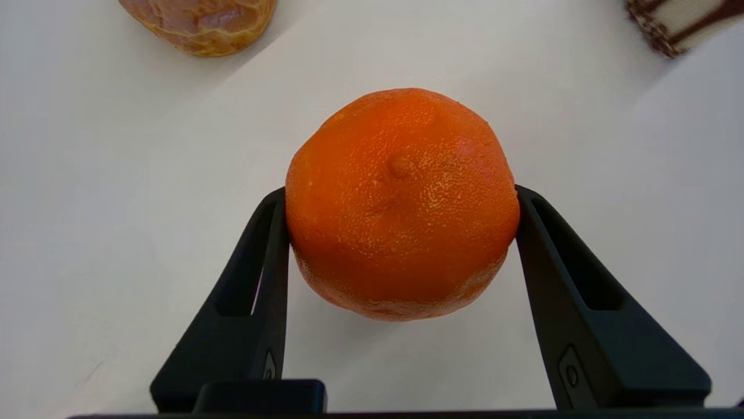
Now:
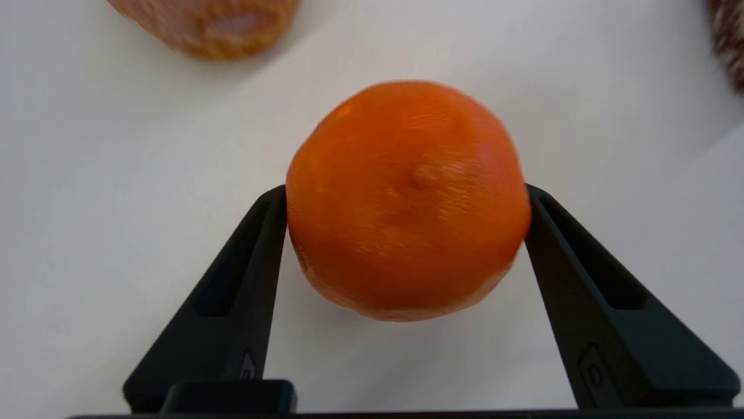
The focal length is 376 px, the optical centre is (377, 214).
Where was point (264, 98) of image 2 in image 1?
[252, 85]
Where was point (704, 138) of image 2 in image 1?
[632, 92]
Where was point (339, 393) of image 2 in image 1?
[328, 333]
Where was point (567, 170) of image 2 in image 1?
[513, 127]
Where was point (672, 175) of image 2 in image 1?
[608, 125]
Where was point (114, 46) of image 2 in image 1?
[132, 52]
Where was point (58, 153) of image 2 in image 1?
[89, 139]
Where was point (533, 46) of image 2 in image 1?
[472, 27]
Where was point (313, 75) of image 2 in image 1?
[290, 63]
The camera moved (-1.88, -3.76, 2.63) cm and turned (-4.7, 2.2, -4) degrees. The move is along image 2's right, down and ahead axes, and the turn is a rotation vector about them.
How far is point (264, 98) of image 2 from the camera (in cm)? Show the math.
In image 1: (252, 85)
Lens distortion: small
Without the rotation = (252, 85) rotated by (4.7, -2.2, 4) degrees = (242, 38)
Shift in y = 38 - 98 = -60 px
Pixels from centre = 38 - 214 = -176 px
Depth = (focal length * move down - pixels from centre * move ahead) / shift = (376 * (-3.76) - (-176) * 2.63) / (-60) = (-1413.76 - (-462.88)) / (-60) = -950.88 / (-60) = 15.8 cm
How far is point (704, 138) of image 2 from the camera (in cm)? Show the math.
In image 1: (632, 92)
Lens distortion: small
Without the rotation = (632, 92) rotated by (4.7, -2.2, 4) degrees = (627, 78)
Shift in x = 627 - 704 = -77 px
Pixels from centre = 627 - 377 = 250 px
Depth = (focal length * move right - pixels from centre * move ahead) / shift = (376 * (-1.88) - 250 * 2.63) / (-77) = (-706.88 - 657.5) / (-77) = -1364.38 / (-77) = 17.7 cm
